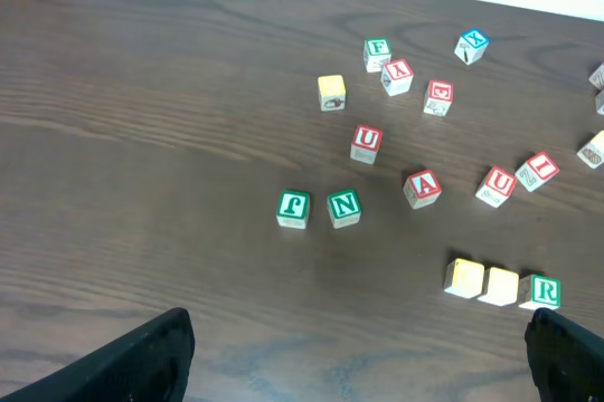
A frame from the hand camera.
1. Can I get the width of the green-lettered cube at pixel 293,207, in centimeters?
Something like 3.1 centimeters.
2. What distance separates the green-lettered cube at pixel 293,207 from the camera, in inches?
14.8 inches or so.
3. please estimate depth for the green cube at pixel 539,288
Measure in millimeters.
Roughly 363 millimeters from the viewpoint.
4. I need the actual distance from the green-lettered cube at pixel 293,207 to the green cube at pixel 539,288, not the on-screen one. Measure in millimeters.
Roughly 262 millimeters.
